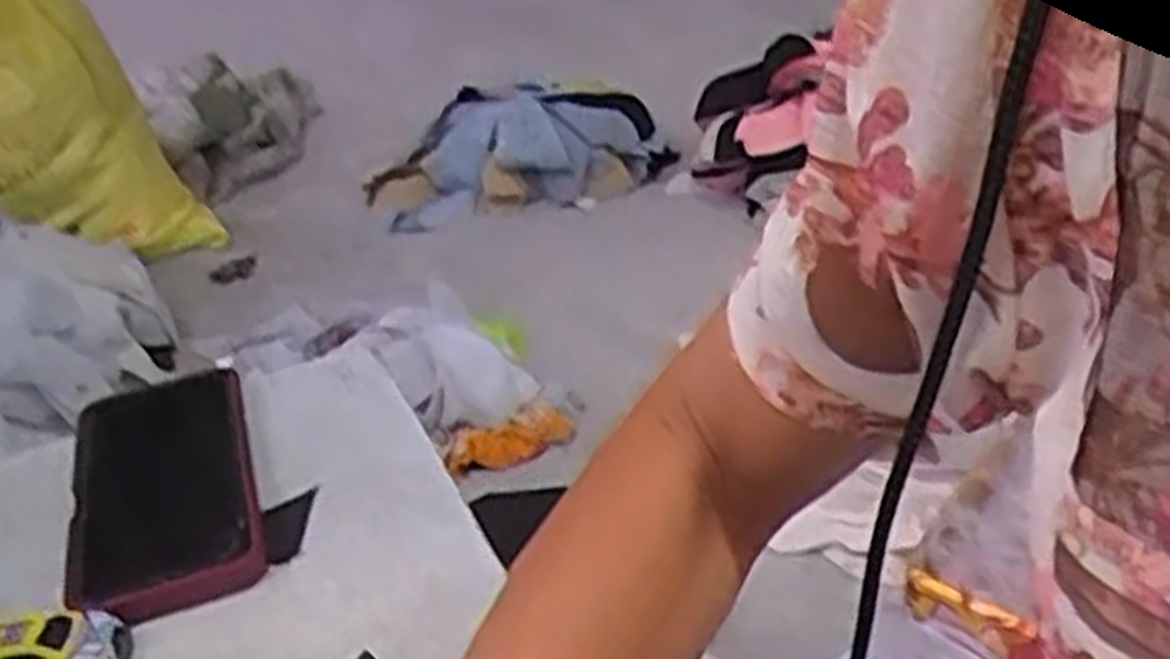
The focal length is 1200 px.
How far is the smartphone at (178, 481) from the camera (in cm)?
54.5
